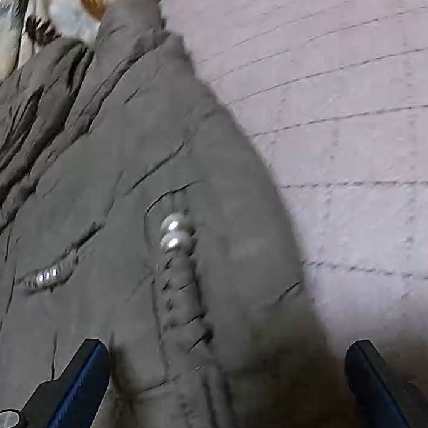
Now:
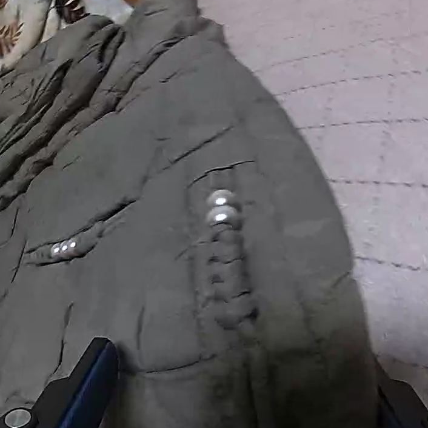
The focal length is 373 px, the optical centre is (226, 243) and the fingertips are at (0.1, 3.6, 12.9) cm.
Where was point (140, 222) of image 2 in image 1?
[108, 248]
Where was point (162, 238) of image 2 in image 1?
[128, 262]
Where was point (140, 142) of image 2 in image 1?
[106, 166]
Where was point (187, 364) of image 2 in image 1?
[154, 385]
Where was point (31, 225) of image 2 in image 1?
[19, 254]
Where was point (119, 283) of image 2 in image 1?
[94, 309]
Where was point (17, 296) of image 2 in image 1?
[12, 324]
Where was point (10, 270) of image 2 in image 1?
[5, 300]
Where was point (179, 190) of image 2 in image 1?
[139, 215]
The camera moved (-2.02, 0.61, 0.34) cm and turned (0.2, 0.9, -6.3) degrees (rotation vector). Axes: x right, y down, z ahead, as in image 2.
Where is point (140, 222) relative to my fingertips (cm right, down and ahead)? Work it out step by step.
In image 1: (108, 248)
Lens distortion: too large to triangulate
Depth ~ 16.4 cm
Right of the camera = (x - centre x) * depth / focal length = (140 - 226) * 16.4 / 373 = -3.8 cm
Down from the camera = (y - centre y) * depth / focal length = (222 - 243) * 16.4 / 373 = -0.9 cm
Offset = (right, down, depth) - fingertips = (-3.8, -0.9, 16.4) - (0.1, 3.6, 12.9) = (-3.9, -4.5, 3.5) cm
Between the fingers? no
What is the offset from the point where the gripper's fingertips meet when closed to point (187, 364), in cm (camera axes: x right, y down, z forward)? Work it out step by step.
In image 1: (154, 385)
Lens distortion: too large to triangulate
Depth ~ 10.9 cm
Right of the camera ~ -1.2 cm
Down from the camera ~ 3.7 cm
Offset = (right, down, depth) - fingertips = (-1.2, 3.7, 10.9) - (0.1, 3.6, 12.9) = (-1.3, 0.1, -2.0) cm
Between the fingers? yes
